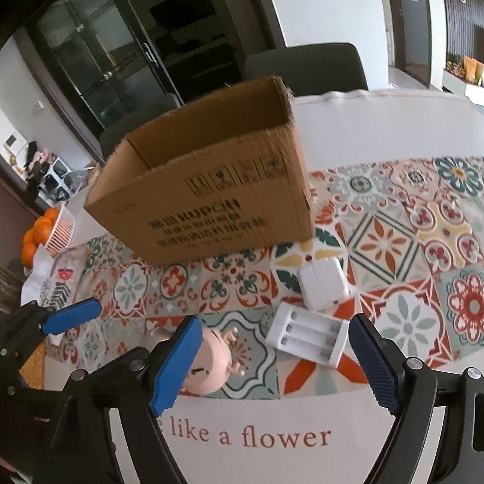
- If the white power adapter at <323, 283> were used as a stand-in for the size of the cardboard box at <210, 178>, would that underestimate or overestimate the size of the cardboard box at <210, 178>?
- Underestimate.
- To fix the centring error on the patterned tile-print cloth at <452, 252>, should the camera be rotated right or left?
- Right.
